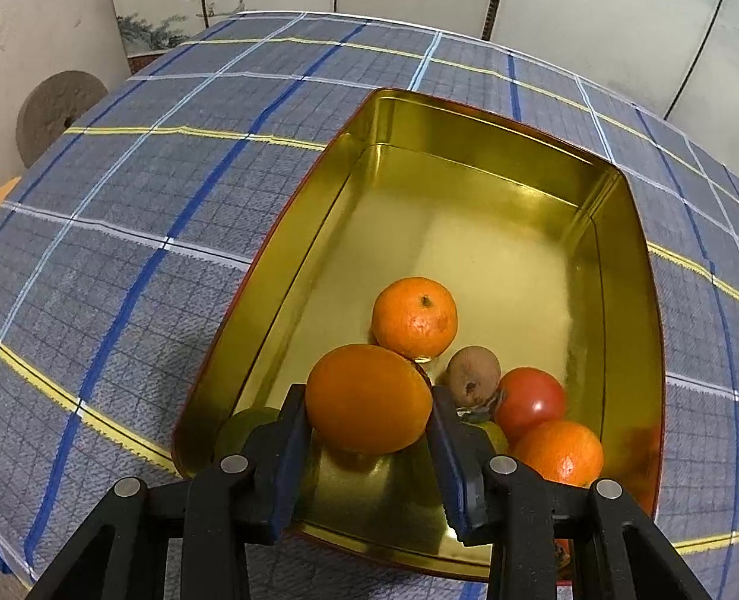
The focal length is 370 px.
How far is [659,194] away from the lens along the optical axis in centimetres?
26.5

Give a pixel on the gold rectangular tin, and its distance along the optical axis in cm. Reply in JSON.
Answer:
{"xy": [627, 278], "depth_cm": 16.7}

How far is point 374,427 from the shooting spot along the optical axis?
9.3cm

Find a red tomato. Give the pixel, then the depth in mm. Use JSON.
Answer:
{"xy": [530, 401], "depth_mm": 132}

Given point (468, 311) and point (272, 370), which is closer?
point (272, 370)

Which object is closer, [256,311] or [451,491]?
[451,491]

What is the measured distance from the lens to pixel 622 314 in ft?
0.541

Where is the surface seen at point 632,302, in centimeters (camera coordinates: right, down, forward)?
(13.9, 0.1, 15.6)

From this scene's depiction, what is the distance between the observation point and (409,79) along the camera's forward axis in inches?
12.24

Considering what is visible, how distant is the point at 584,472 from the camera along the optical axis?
0.100m

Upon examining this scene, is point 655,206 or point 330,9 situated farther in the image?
point 330,9

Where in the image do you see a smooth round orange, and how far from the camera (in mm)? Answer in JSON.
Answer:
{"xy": [369, 406], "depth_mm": 94}

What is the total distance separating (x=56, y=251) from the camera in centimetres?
18.5

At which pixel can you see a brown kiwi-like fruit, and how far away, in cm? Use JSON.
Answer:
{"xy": [473, 373], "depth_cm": 14.3}

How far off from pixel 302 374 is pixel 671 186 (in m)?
0.408

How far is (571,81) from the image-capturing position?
378mm

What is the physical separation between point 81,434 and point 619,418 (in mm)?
267

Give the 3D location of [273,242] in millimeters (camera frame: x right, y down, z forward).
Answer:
(-38, -23, 139)

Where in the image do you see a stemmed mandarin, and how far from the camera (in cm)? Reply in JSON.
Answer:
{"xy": [415, 318], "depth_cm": 14.6}

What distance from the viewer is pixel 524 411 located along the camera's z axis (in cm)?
13.1

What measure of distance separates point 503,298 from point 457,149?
0.109 meters

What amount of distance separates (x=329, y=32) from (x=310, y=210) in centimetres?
36.5
